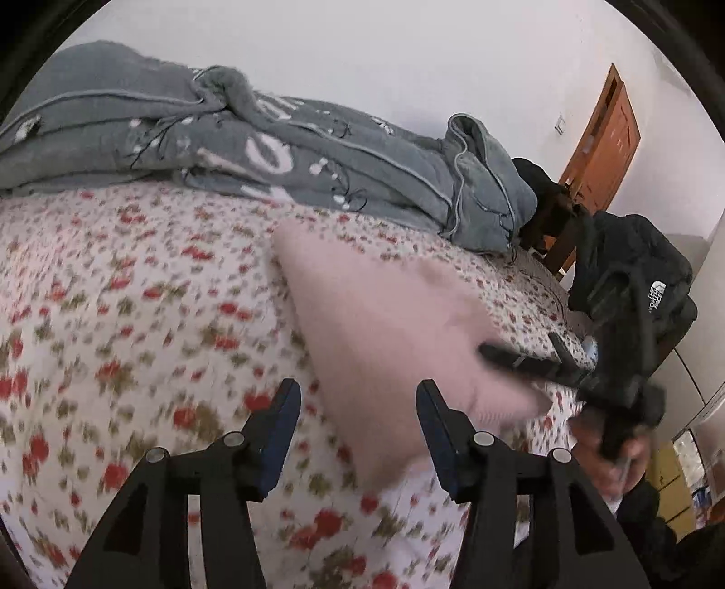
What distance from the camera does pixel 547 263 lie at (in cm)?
75.2

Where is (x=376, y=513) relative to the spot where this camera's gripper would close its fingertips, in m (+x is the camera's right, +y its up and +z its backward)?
(0.013, -0.097, -0.020)

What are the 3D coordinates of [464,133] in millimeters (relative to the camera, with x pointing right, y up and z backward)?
(295, 500, -611)

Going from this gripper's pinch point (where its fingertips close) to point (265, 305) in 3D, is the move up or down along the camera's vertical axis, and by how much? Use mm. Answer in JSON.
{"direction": "up", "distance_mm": 44}

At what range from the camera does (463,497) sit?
2.49 inches

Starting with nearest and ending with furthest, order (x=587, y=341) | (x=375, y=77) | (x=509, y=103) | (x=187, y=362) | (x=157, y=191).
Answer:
(x=187, y=362) < (x=157, y=191) < (x=587, y=341) < (x=375, y=77) < (x=509, y=103)

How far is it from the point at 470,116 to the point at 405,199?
33.2 centimetres

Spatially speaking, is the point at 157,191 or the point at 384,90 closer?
the point at 157,191

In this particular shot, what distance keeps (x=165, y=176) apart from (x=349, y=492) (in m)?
0.579

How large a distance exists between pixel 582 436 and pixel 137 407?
13.47 inches

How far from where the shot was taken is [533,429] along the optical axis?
0.260m

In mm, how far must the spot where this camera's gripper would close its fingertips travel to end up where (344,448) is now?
73

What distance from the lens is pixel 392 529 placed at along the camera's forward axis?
0.148 meters

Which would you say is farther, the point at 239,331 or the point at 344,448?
the point at 239,331

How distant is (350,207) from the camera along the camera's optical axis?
20.95 inches

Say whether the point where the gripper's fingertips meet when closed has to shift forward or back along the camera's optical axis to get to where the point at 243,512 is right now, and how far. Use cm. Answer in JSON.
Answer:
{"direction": "back", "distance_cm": 8.1}

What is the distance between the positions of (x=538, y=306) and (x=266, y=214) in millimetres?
643

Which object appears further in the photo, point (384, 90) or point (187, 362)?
point (384, 90)

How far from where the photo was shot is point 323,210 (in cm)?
49.8

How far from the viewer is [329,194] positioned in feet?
1.666

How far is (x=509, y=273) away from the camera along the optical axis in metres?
0.693

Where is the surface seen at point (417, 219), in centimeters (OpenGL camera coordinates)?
(14.0, 22.6, -62.1)

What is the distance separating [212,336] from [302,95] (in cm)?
75.7

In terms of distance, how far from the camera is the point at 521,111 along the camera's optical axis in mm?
801

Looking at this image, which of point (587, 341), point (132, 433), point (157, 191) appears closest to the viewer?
point (132, 433)

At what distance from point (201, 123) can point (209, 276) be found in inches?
12.16

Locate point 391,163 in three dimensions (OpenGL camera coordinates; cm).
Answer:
(6.8, 31.0, -50.8)
